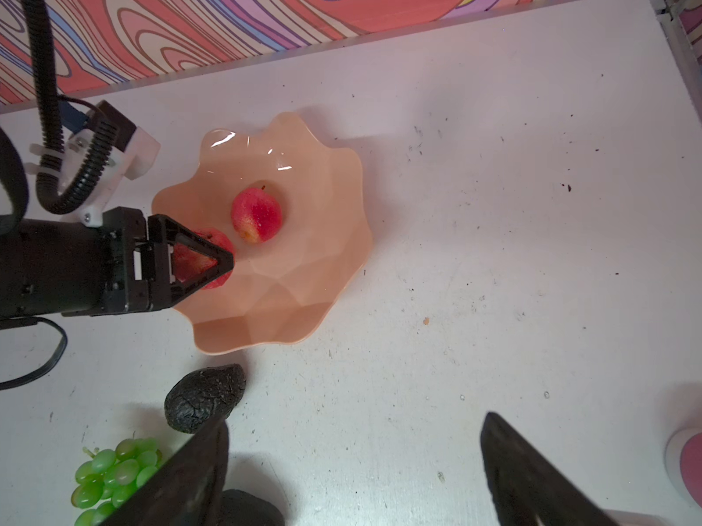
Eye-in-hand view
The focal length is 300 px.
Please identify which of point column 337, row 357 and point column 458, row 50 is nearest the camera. Point column 337, row 357.
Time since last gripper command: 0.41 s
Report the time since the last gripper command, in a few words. 0.41 s
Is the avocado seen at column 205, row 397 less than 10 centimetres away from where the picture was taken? No.
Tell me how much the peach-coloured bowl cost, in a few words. Can't tell from the photo.
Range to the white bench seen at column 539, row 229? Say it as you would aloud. Thirty-two centimetres.
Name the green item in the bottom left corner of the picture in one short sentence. It is a bunch of green grapes.
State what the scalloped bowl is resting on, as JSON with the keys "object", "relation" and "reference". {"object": "scalloped bowl", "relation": "on", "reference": "white table"}
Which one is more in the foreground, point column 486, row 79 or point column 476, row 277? Point column 476, row 277.
